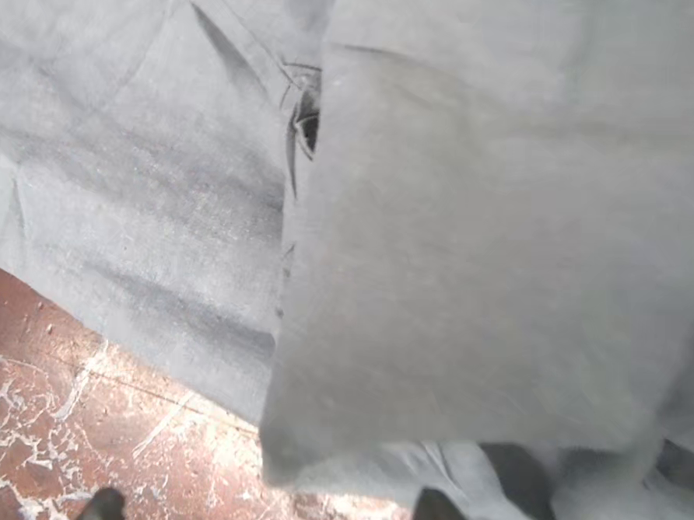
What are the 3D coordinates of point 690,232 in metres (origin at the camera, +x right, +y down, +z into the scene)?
(0.095, -0.009, 0.168)

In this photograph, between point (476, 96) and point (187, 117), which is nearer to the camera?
point (476, 96)

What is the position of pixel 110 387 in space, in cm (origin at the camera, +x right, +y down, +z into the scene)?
(-10.7, 5.3, 22.7)

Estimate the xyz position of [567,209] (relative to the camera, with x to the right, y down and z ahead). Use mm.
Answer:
(63, -15, 169)

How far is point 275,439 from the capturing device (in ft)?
0.437

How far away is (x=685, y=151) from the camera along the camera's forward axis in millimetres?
169

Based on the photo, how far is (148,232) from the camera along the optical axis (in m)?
0.204

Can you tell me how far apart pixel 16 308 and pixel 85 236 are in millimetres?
58

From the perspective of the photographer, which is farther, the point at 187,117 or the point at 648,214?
the point at 187,117

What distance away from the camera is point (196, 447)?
225 mm

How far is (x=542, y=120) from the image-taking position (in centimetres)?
17.8

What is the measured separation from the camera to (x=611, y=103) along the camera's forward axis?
0.582ft

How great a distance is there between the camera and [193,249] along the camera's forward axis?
203mm

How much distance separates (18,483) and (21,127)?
0.505ft

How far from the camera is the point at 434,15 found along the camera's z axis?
0.186 metres

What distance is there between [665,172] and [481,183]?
0.167ft

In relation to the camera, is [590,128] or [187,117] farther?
[187,117]

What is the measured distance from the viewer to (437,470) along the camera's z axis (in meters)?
0.178

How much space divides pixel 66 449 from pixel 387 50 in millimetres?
211

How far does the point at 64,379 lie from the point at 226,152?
0.124 m

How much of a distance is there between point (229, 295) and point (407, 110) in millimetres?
94
